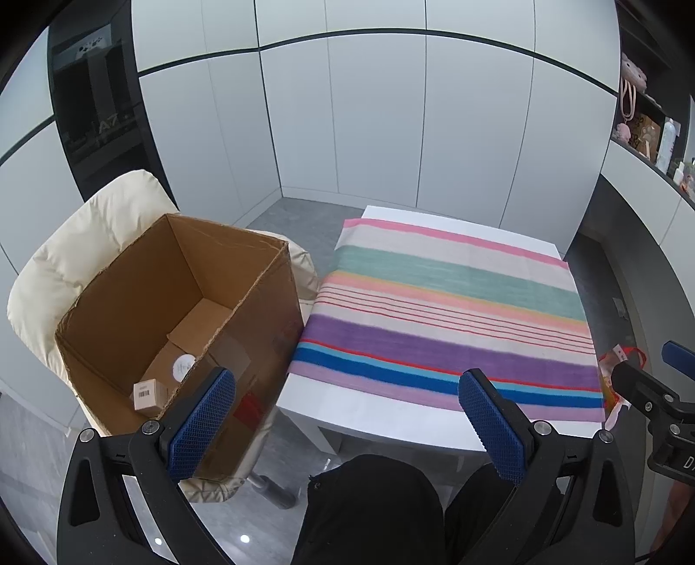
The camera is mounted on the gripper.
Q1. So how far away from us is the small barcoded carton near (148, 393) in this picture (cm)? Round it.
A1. Around 33 cm

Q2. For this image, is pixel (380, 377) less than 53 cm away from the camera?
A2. Yes

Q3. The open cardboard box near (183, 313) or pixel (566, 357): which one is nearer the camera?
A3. Pixel (566, 357)

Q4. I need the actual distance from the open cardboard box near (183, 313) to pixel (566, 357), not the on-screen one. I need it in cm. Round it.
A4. Around 75 cm

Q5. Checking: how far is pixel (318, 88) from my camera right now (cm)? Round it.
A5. Around 106 cm

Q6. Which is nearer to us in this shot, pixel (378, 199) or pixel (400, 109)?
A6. Pixel (400, 109)

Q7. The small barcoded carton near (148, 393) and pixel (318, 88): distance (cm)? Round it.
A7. Around 143 cm

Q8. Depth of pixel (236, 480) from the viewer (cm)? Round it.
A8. Around 31 cm

